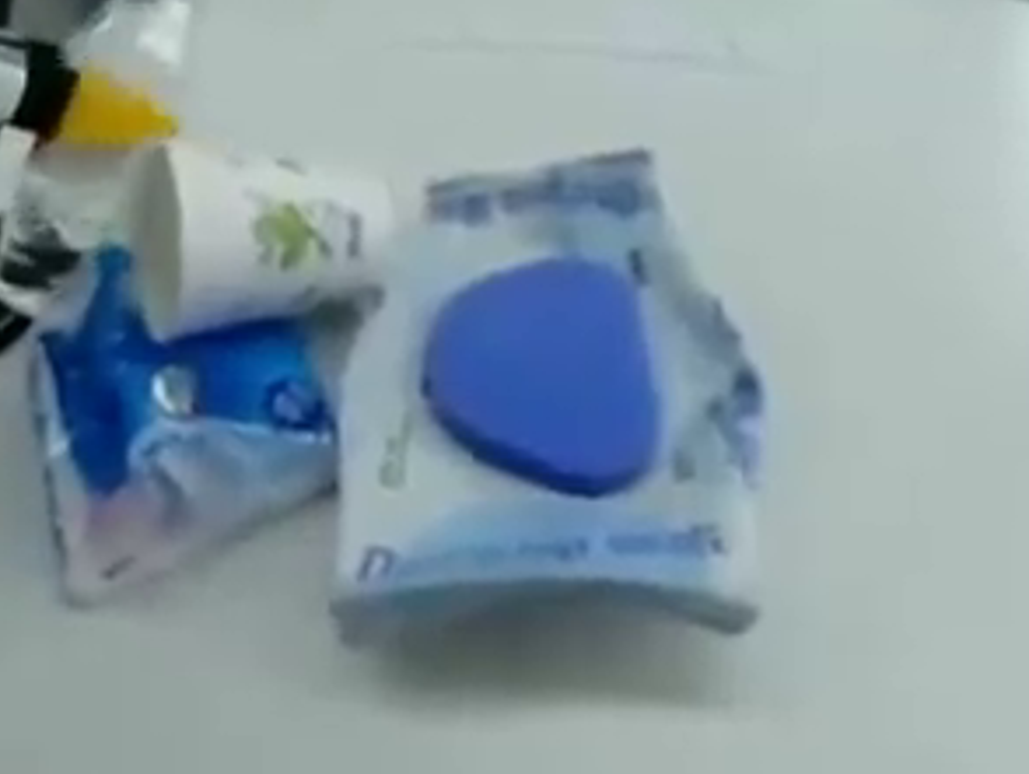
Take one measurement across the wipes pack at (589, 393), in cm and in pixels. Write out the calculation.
Real size: about 13.4 cm
Opposite edges: (342, 401), (762, 389)
Size in the image = sqrt((762 - 342)^2 + (401 - 389)^2) = 420 px
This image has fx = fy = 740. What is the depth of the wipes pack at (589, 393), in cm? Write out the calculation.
Distance = focal length * real size / size in the image = 740 * 13.4 / 420 = 23.6 cm
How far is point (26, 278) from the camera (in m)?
0.268
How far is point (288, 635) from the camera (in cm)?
20.4
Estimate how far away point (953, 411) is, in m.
0.219
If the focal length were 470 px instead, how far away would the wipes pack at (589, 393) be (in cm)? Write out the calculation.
Distance = focal length * real size / size in the image = 470 * 13.4 / 420 = 15.0 cm
